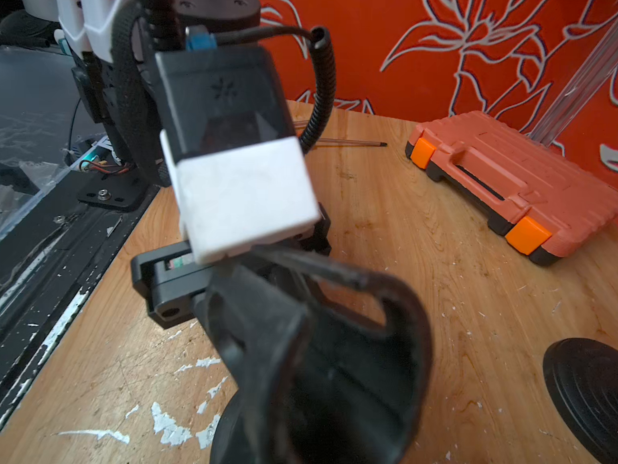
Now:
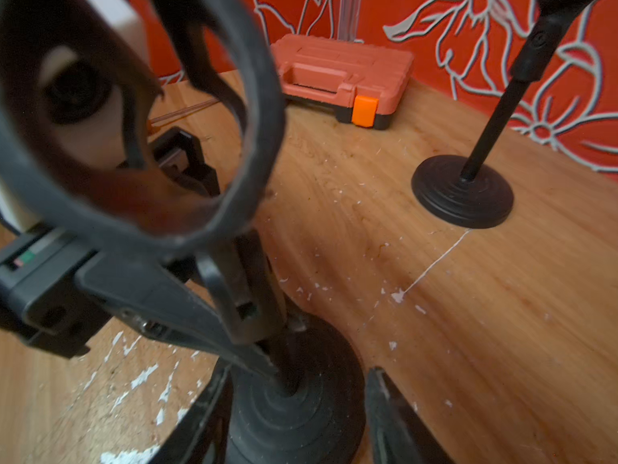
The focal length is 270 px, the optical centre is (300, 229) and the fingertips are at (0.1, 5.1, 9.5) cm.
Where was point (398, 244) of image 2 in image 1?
[493, 414]
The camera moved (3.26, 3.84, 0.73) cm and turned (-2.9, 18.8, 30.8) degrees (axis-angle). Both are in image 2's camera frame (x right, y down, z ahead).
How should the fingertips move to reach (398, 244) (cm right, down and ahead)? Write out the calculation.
Same point in image 1: (493, 414)
Lens distortion: small, but non-square pixels can throw off triangulation
Estimated depth ≈ 29.0 cm
Right of the camera ≈ 10.5 cm
Down from the camera ≈ 1.4 cm
Offset = (right, down, depth) - fingertips = (10.5, 1.4, 29.0) - (0.1, 5.1, 9.5) = (10.4, -3.7, 19.5) cm
Would closing now pinch that exact spot? no
